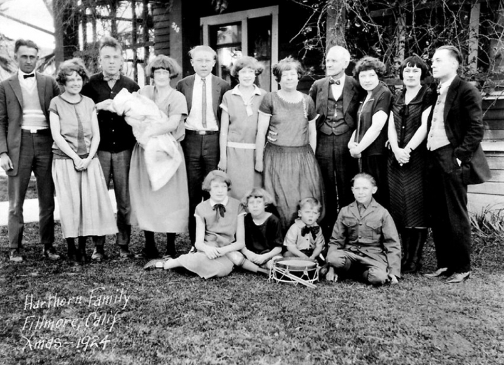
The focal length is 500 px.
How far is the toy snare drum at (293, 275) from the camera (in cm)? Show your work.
Edges: (269, 268), (318, 278)
True size ≈ 35.5 cm
Size in pixels = √((318 - 269)² + (278 - 268)²) = 50 px
Depth = focal length · true size / size in pixels = 500 · 35.5 / 50 = 355.0 cm
